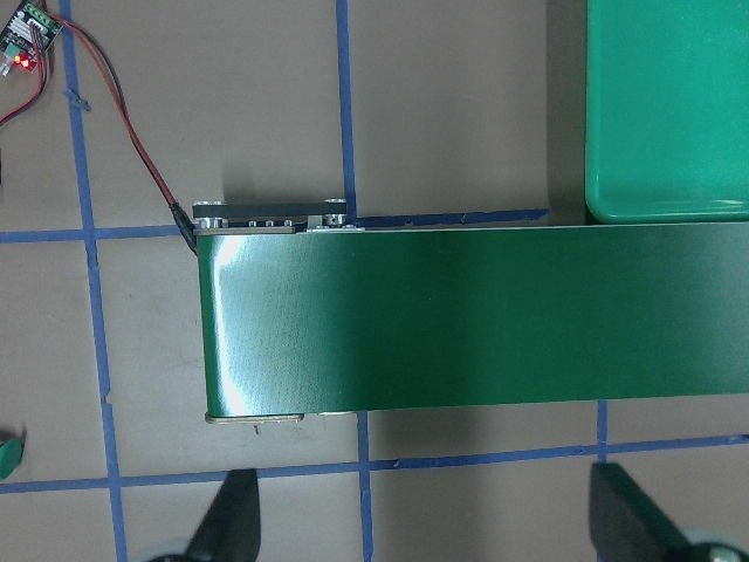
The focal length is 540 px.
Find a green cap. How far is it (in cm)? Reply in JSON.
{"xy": [12, 450], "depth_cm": 50.0}
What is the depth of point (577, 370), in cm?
45.5
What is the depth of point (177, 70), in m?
0.484
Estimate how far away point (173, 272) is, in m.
0.504
